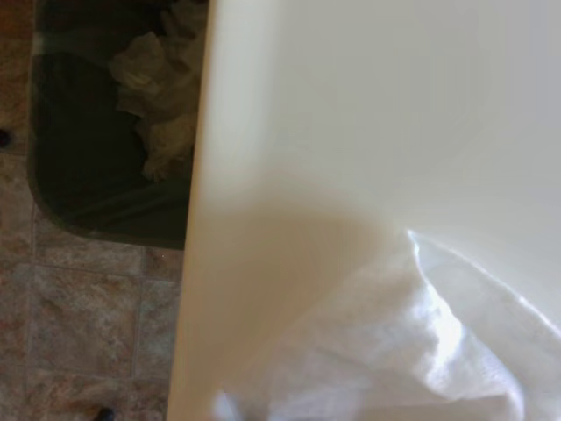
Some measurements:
Operator: Tell me the distance from the viewpoint to pixel (x=253, y=315). Answer in cm. Just the number.
Robot: 15.4
Operator: Range to the bin at pixel (x=104, y=176), in cm? Just the number.
Robot: 70.9
Operator: Based on this photo, what's the distance between the bin at pixel (x=104, y=176) and pixel (x=362, y=163), in cm? Just the number.
Robot: 62.2
Operator: Camera distance of pixel (x=362, y=163), in cm? Just the number.
Robot: 14.8
Operator: Does pixel (x=125, y=299) or pixel (x=286, y=329) sit farther from the camera?
Robot: pixel (x=125, y=299)
Operator: Which is the far one, pixel (x=525, y=60) or pixel (x=137, y=273)?
Robot: pixel (x=137, y=273)
Operator: What's the depth to pixel (x=68, y=257), in cm? Just the number.
Robot: 100.0
Operator: Q: distance between pixel (x=137, y=273) and pixel (x=253, y=315), in cm? Just the number.
Robot: 89.8
